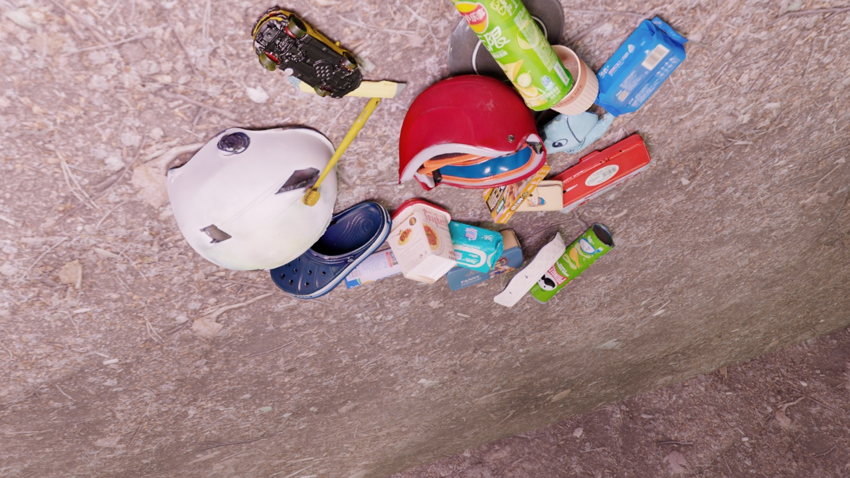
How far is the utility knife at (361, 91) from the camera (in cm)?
84.6
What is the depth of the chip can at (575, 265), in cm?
143.8
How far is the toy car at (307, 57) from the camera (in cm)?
77.3
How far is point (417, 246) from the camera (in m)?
1.066
